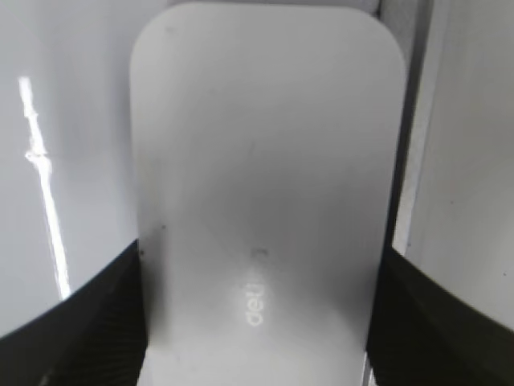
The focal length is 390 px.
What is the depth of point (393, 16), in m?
0.10
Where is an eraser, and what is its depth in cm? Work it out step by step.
Position in the image: (265, 161)
Opposite edges: (139, 193), (389, 193)
Size in pixels = 389 - 139 = 250 px
Physical size ≈ 5.9 cm
Distance from the camera = focal length * physical size / size in pixels = 390 * 5.9 / 250 = 9.2 cm
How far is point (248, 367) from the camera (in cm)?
10.7
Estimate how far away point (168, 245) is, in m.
0.10
